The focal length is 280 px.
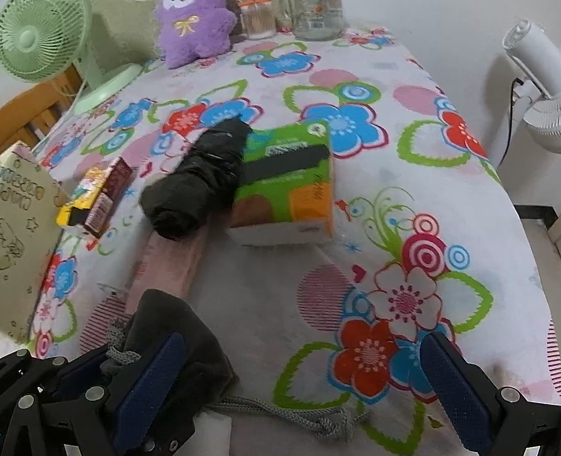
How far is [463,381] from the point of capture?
0.212 ft

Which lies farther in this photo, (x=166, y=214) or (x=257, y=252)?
(x=257, y=252)

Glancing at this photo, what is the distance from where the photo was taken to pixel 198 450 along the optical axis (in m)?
0.10

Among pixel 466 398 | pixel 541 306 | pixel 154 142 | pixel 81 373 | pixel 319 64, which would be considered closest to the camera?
pixel 466 398

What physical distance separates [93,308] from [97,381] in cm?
8.6

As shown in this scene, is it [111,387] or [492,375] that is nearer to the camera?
[111,387]

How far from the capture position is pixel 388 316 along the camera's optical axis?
135mm

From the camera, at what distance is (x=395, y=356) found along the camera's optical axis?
0.12m

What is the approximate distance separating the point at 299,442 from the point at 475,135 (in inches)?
33.63

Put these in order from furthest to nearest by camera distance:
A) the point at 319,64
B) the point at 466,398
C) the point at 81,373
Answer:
the point at 319,64, the point at 81,373, the point at 466,398

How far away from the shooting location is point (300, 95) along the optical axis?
27.5 cm

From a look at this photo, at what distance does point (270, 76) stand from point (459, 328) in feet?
1.08

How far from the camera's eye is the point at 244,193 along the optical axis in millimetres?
156

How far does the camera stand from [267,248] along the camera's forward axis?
17.1 cm

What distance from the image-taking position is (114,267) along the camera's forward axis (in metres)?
0.16

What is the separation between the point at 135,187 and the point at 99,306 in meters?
0.11

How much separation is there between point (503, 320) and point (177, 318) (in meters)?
0.17

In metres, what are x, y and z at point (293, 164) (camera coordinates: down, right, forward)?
(-0.035, 0.007, 0.153)

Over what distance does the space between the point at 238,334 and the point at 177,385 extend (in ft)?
0.16

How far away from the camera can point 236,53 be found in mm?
409

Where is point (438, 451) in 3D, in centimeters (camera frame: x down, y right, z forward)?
(10.5, 7.4, 8.7)

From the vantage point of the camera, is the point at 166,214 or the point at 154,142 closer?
the point at 166,214

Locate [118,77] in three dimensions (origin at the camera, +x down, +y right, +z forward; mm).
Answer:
(-310, -330, 448)
